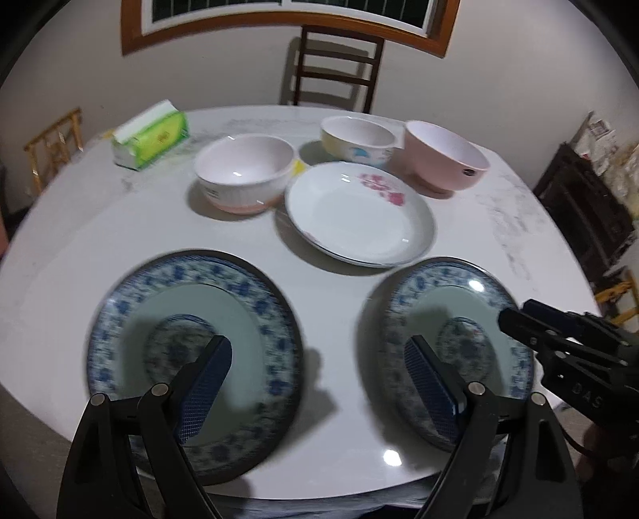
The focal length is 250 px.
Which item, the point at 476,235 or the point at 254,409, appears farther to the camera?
the point at 476,235

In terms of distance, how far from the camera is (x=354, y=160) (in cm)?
30.6

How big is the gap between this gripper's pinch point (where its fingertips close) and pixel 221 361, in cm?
5.4

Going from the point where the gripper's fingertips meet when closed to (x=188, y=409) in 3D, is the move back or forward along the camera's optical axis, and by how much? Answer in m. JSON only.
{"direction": "back", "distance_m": 0.066}

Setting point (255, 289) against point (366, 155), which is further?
point (366, 155)

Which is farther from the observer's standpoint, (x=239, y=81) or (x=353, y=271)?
(x=239, y=81)

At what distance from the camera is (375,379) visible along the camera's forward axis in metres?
0.183

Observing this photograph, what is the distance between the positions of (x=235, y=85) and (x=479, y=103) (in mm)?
1320

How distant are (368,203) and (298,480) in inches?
11.98

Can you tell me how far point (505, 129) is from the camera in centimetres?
105.7

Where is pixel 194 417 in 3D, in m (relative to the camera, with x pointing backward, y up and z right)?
(-0.067, -0.051, -0.043)

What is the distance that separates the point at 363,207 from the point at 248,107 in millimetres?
452

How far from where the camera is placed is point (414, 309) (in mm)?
215

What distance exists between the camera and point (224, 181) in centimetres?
27.6

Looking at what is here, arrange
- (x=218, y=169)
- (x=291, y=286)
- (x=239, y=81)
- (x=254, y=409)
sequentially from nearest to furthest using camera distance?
(x=254, y=409), (x=291, y=286), (x=218, y=169), (x=239, y=81)

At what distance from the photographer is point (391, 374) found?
17.0cm

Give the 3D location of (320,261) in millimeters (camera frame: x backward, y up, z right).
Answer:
(-244, 10, 2)

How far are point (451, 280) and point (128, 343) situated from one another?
320 mm

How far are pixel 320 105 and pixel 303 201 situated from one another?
1011 mm

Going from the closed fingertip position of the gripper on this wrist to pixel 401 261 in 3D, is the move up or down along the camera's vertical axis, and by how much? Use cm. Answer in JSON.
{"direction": "up", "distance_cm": 4.4}

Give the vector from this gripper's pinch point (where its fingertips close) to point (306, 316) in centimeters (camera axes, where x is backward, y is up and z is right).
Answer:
(-7.8, -0.4, -1.0)

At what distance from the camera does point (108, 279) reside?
7.78 inches

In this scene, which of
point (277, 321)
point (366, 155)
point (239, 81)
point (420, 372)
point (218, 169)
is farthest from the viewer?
point (239, 81)

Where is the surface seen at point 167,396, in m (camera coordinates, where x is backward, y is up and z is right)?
(-0.063, -0.042, -0.051)

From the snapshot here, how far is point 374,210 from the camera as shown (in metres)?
0.297

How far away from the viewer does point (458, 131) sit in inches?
43.75

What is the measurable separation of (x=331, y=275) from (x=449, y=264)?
129mm
